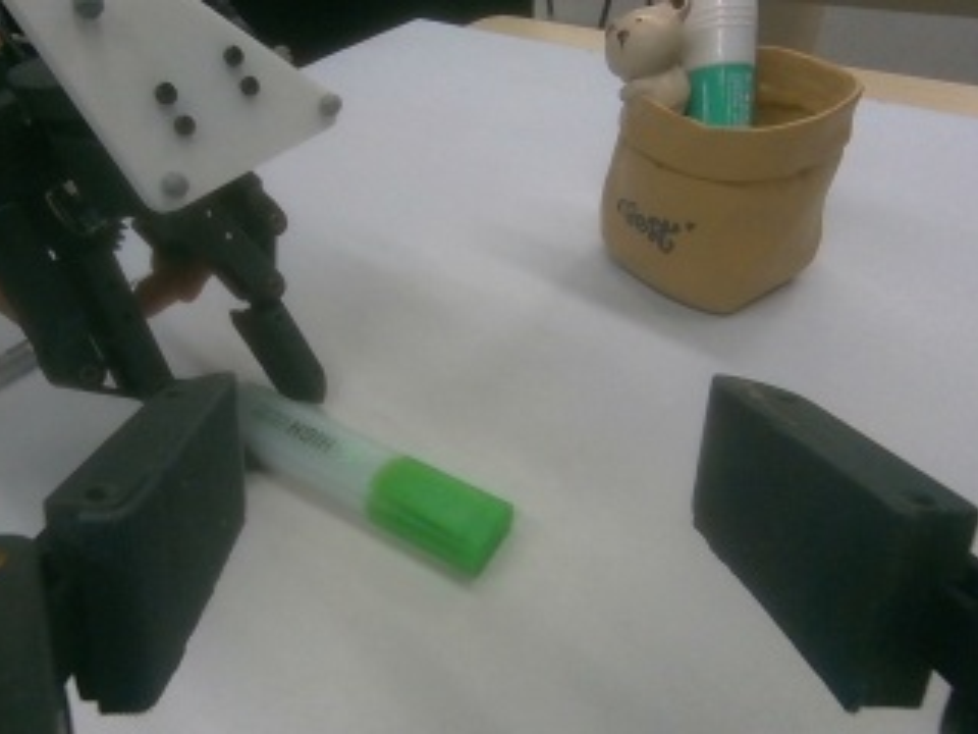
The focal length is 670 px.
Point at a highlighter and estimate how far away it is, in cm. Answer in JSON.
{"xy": [426, 506], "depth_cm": 19.9}
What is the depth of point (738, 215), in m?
0.230
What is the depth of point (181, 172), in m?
0.154
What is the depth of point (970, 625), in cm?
6.3
